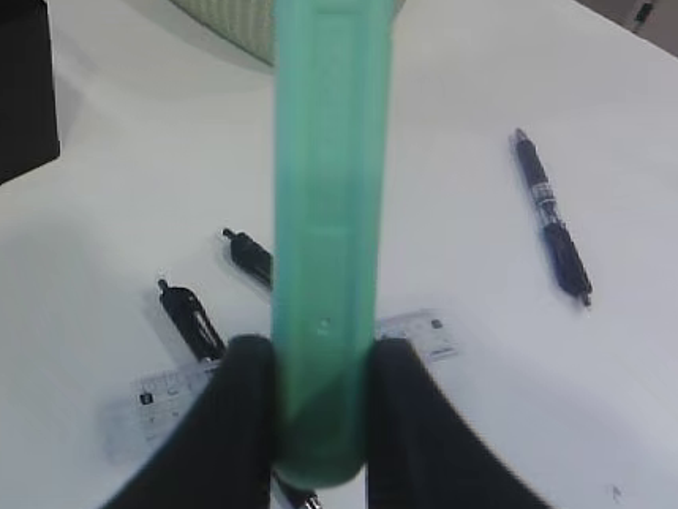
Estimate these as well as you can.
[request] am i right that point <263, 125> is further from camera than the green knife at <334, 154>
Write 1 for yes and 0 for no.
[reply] 1
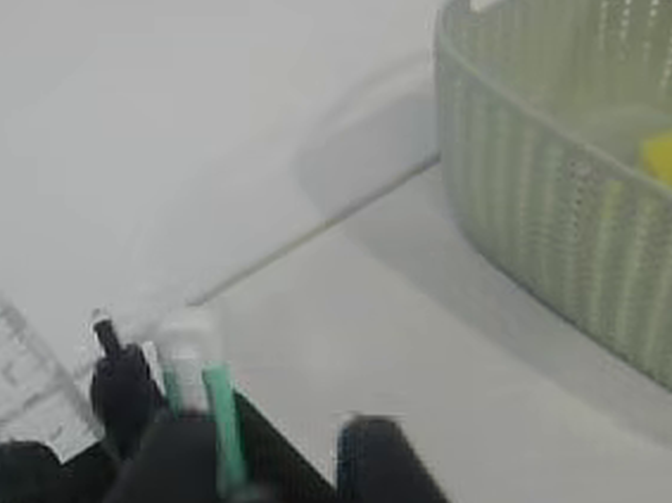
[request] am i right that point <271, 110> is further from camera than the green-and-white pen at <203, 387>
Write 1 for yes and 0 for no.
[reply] 1
